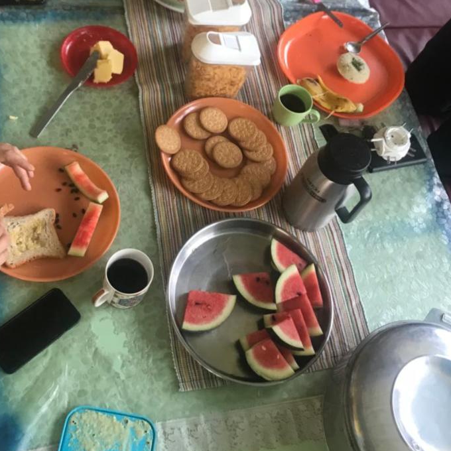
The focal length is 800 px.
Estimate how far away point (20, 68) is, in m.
1.350
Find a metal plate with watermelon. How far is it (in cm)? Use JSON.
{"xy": [217, 275], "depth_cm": 123.2}
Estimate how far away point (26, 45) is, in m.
1.378
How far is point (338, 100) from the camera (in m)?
1.453
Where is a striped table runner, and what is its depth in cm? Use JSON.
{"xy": [168, 86], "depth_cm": 140.1}
